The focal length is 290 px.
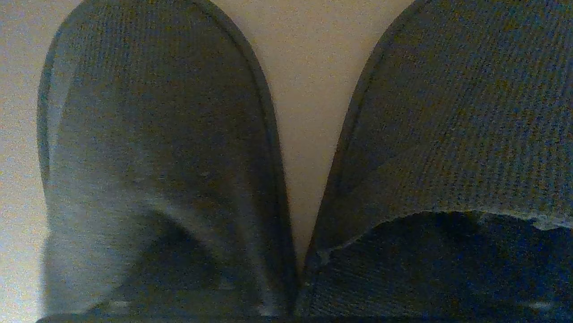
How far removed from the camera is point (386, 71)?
4.57 inches

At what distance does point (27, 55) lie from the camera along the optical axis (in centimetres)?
13.2

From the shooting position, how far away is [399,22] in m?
0.12

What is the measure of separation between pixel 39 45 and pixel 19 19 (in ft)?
0.05

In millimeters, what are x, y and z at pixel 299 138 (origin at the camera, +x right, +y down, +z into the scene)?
(5, -11, 125)

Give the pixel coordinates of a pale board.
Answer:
(309, 67)

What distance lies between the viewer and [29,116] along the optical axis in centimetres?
13.1

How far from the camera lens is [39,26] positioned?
133 millimetres

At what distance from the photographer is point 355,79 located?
0.12 m

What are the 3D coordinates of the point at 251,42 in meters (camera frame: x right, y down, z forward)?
(-0.016, -0.054, 0.128)

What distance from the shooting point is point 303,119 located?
4.97 inches

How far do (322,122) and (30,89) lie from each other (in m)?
0.14

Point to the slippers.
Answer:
(151,148)

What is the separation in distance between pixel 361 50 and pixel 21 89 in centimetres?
15.6

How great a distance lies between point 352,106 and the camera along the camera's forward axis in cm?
12.2

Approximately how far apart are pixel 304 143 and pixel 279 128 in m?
0.01
